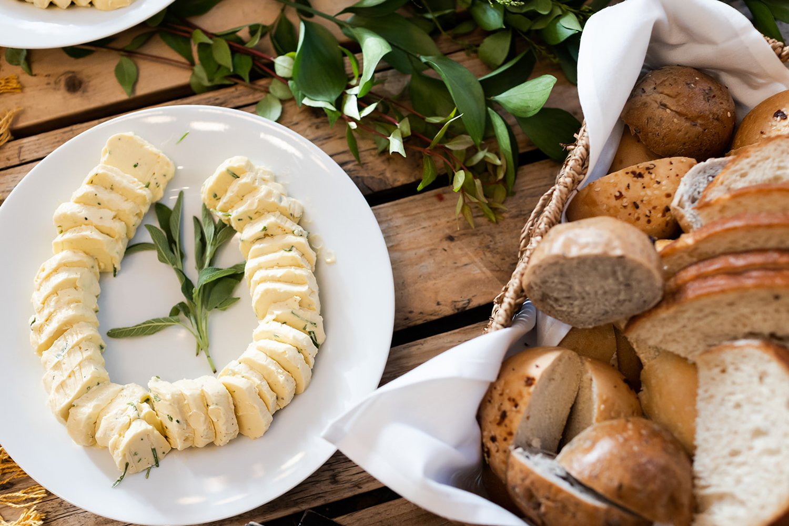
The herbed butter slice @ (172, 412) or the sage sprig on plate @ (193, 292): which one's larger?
Physically, out of the sage sprig on plate @ (193, 292) and the herbed butter slice @ (172, 412), the larger is the sage sprig on plate.
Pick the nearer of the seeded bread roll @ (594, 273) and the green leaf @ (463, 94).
Of the seeded bread roll @ (594, 273) and the green leaf @ (463, 94), nearest the camera position is the seeded bread roll.
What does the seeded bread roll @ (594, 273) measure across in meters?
The physical width of the seeded bread roll @ (594, 273) comes out to 0.076 m.
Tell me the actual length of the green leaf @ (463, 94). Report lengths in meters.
Based on the photo, the length of the green leaf @ (463, 94) is estimated at 0.064 m.
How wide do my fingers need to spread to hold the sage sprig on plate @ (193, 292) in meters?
For the sage sprig on plate @ (193, 292), the width is 0.085 m.
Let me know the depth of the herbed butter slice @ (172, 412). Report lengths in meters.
The camera's distance to the herbed butter slice @ (172, 412) comes out to 0.557 m.
